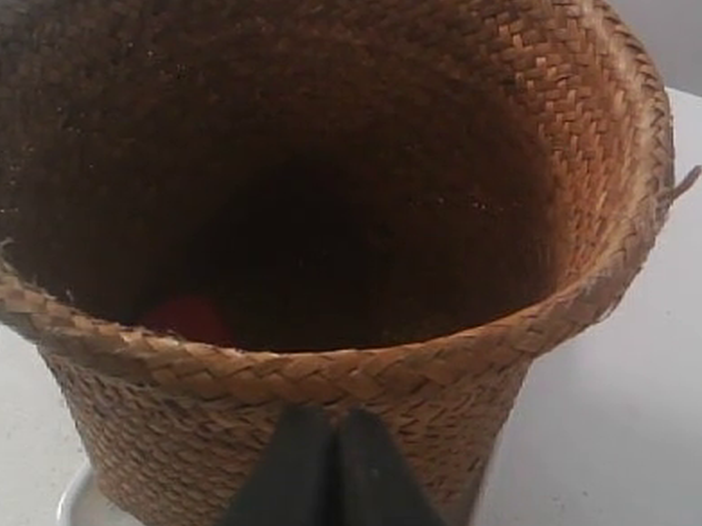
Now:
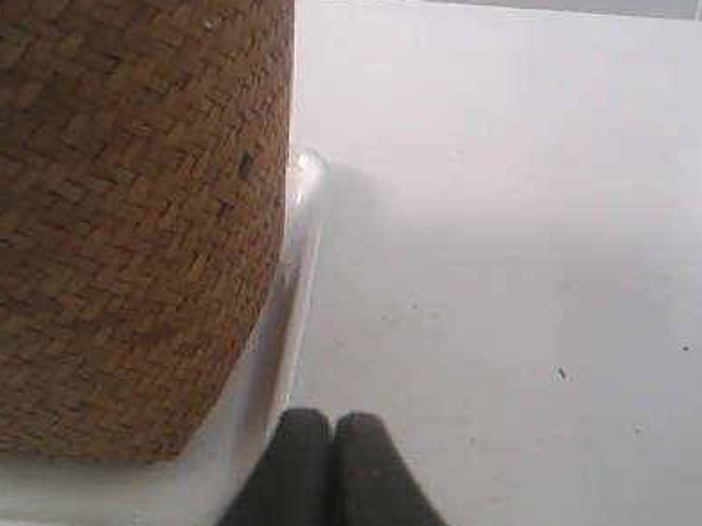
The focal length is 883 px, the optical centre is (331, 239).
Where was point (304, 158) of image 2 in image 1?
hidden
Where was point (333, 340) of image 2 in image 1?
[510, 511]
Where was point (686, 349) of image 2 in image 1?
out of view
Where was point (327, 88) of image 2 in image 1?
hidden
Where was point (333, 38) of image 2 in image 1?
hidden
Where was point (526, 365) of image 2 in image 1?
out of view
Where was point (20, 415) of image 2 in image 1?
out of view
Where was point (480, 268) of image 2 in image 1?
[652, 464]
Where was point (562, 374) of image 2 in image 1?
out of view
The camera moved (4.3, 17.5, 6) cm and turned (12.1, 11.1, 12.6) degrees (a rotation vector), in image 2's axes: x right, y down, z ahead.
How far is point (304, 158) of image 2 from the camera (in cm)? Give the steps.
Same point in image 1: hidden, so can't triangulate
Estimated depth ≈ 47.9 cm
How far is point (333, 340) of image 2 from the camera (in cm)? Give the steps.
Same point in image 1: (510, 511)
Lens distortion: small
Corrected for the turn = (510, 511) rotated by (-12.1, -11.1, -12.6) degrees = (424, 689)
Parallax in y = 689 − 340 = 349 px
Pixels from centre = 689 − 239 = 450 px
Depth = (focal length × move down − pixels from centre × move ahead) ÷ parallax = (883 × 17.5 − 450 × 6) ÷ 349 = (15452.5 − 2700) ÷ 349 = 12752.5 ÷ 349 = 36.5 cm
